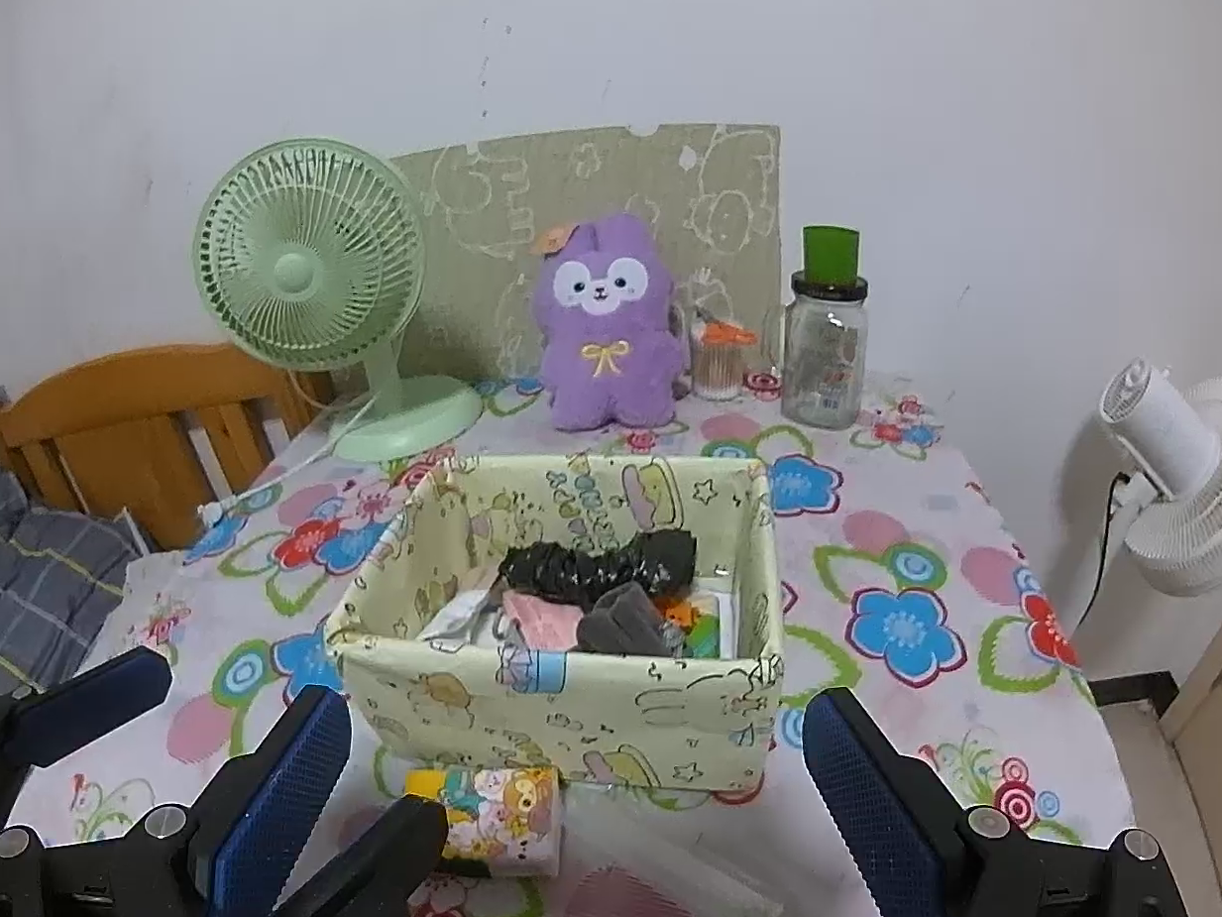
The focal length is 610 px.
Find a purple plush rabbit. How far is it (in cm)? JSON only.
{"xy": [610, 364], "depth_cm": 54.8}
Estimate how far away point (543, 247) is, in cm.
57.6
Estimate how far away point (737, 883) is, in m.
0.233
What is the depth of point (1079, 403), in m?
0.591
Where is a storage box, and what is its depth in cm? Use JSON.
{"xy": [642, 722], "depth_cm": 24.0}
